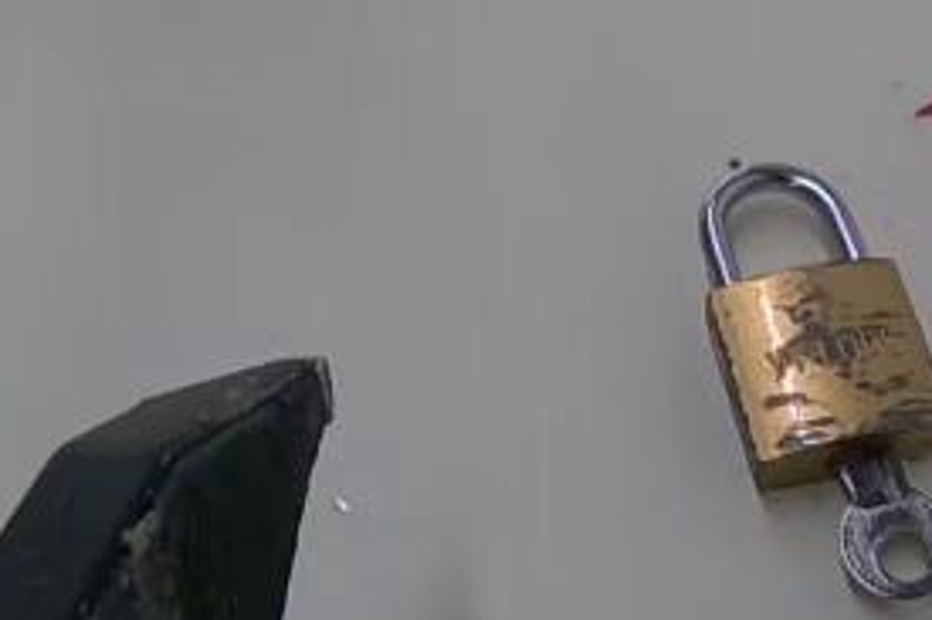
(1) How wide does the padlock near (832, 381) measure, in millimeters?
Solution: The padlock near (832, 381) measures 24 mm across.
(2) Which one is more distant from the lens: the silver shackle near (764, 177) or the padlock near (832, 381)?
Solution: Out of the silver shackle near (764, 177) and the padlock near (832, 381), the one further from the camera is the silver shackle.
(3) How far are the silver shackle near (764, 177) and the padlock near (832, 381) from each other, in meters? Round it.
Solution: From the silver shackle near (764, 177) to the padlock near (832, 381) it is 0.04 m.
